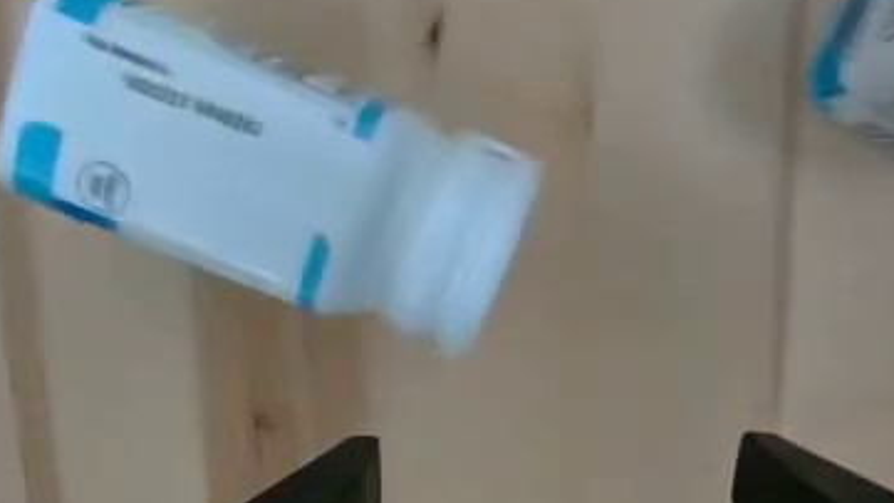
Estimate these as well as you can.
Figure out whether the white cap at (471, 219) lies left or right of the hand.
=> Left
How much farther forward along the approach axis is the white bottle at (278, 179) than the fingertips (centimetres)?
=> 3.2 centimetres
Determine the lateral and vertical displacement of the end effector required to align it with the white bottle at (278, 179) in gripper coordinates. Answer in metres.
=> Left by 0.044 metres / up by 0.034 metres
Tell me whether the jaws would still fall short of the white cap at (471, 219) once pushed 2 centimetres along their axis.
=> Yes
